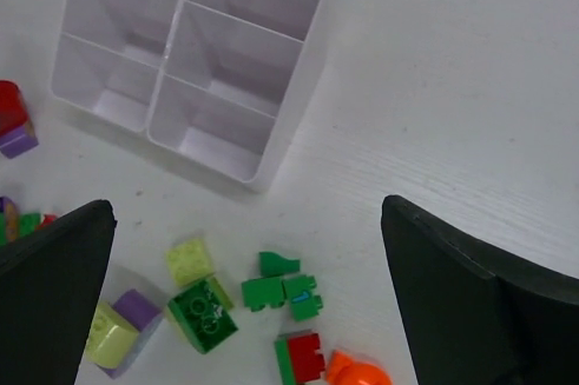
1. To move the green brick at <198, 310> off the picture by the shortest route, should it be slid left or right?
left
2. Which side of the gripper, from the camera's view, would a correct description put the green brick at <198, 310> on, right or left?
left
